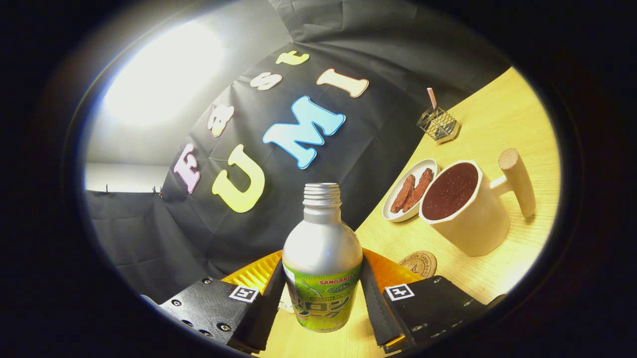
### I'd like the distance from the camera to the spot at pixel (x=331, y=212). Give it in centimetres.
approx. 11.1 cm

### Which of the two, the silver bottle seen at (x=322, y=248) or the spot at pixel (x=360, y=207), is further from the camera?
the spot at pixel (x=360, y=207)

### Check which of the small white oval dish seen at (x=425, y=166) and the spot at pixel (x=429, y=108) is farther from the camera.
the spot at pixel (x=429, y=108)

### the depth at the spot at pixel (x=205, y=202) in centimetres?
approx. 75.4 cm

